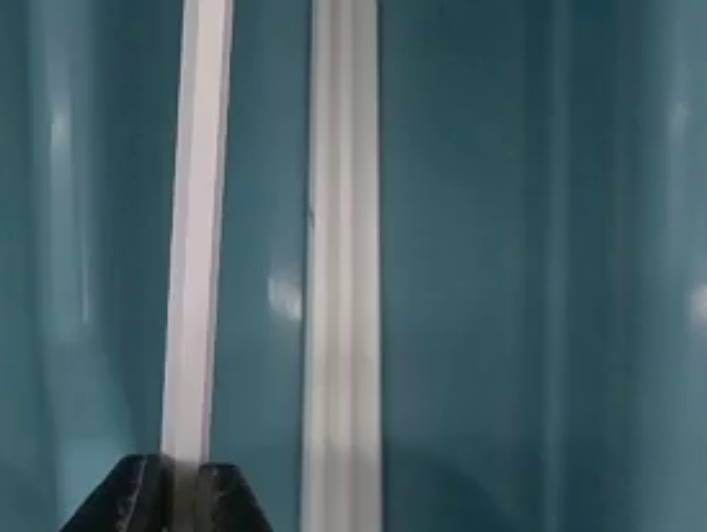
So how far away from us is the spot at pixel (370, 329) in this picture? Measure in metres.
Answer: Approximately 0.274 m.
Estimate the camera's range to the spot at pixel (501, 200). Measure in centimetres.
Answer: Approximately 25.5 cm.
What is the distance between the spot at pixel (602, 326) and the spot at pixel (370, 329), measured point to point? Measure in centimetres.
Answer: Approximately 7.7 cm.
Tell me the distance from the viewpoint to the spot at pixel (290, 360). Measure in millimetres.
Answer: Approximately 273 mm.
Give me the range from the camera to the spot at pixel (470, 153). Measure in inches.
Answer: Approximately 10.4 in.
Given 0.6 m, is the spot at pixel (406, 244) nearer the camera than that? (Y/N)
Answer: Y.
